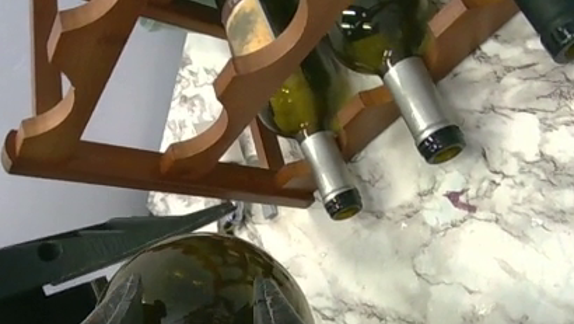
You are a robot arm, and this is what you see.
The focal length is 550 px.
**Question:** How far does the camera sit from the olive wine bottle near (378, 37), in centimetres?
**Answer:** From the look of it, the olive wine bottle near (378, 37) is 38.0 cm from the camera.

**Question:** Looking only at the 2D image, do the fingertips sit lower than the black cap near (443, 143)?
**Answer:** Yes.

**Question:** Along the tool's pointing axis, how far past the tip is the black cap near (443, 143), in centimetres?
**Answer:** The approach-axis offset between the TCP and the black cap near (443, 143) is 17.8 cm.

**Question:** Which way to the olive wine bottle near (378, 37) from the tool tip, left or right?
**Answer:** Relative to the end effector, the olive wine bottle near (378, 37) falls on the right.

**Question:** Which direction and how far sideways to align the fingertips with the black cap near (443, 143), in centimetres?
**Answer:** With respect to the gripper tips, the lateral displacement of the black cap near (443, 143) is 14.5 cm to the right.

